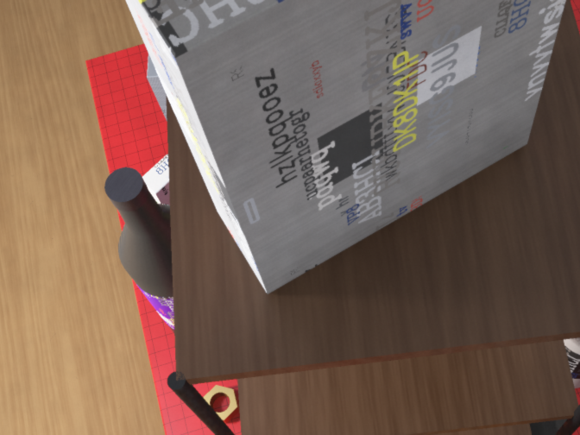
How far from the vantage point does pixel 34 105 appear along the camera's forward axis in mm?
1918

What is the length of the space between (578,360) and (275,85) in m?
0.560

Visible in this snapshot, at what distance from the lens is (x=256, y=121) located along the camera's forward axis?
0.327m

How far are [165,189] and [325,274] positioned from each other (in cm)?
48.6

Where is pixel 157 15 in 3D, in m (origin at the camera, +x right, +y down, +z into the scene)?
(-0.042, -0.064, 0.281)

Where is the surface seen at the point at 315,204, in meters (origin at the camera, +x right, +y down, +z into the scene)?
(0.012, -0.006, 0.410)

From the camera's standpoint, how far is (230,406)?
882 mm

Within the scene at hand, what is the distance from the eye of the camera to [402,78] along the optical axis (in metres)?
0.358

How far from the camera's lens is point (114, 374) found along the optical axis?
1643mm

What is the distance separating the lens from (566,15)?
20.61 inches

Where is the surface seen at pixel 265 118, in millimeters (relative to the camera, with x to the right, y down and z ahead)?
(-9, -37, 329)

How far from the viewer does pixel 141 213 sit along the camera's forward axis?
69.3 centimetres

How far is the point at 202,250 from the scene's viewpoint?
1.591 ft

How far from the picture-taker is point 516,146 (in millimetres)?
484
